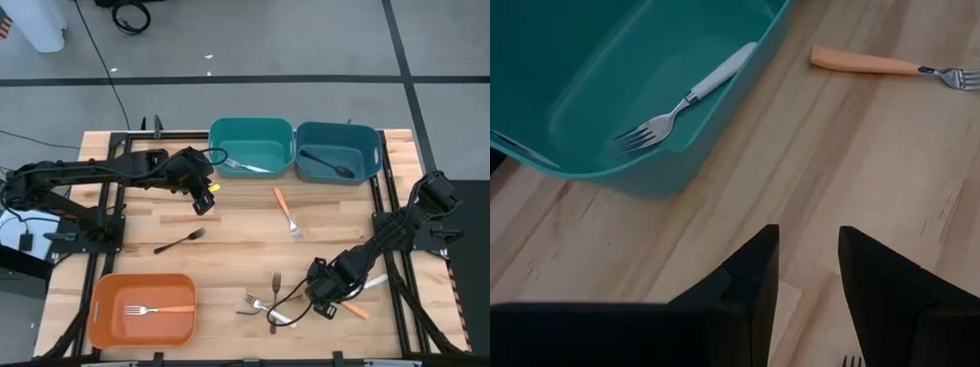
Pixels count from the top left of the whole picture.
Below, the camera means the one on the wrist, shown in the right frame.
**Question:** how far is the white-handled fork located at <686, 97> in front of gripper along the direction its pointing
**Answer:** 22.4 cm.

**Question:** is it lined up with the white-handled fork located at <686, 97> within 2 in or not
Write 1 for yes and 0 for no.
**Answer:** 0

